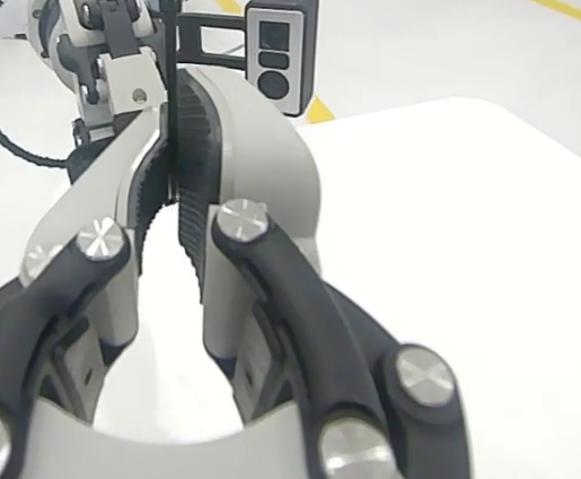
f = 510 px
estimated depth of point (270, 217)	9.0 cm.
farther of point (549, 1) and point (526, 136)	Point (549, 1).
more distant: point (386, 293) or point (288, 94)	Point (386, 293).
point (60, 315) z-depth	7.6 cm.
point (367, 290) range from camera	49.8 cm.
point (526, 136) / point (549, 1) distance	244.7 cm.
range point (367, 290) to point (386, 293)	1.6 cm.
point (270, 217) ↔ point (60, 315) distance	3.8 cm.
